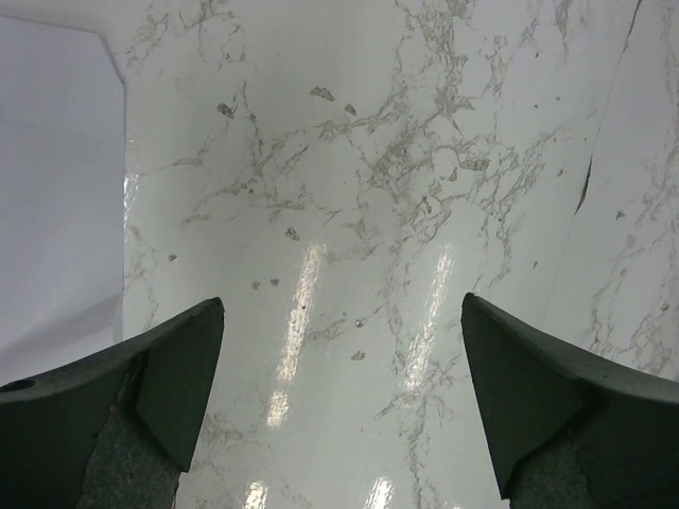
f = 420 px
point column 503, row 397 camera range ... 11.1 centimeters
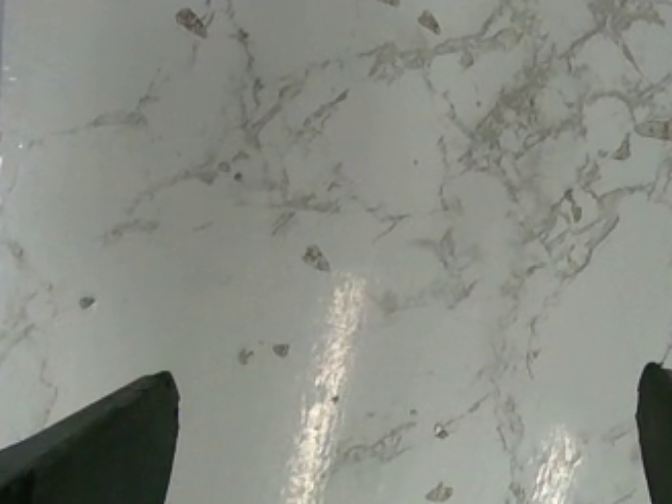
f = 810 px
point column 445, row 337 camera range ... 29.5 centimeters
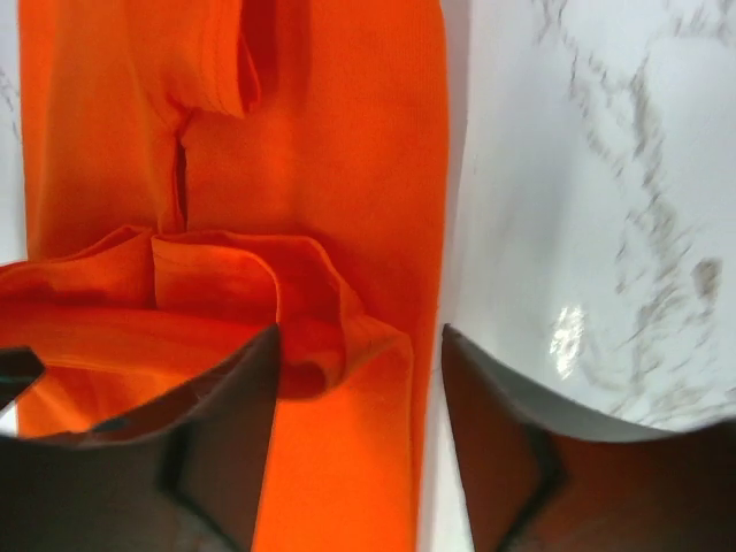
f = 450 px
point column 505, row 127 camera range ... 16.6 centimeters
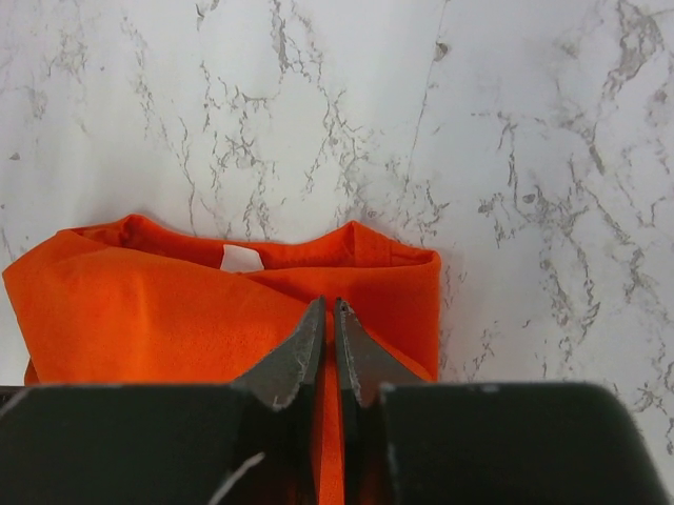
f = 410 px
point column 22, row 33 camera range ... 30.1 centimeters
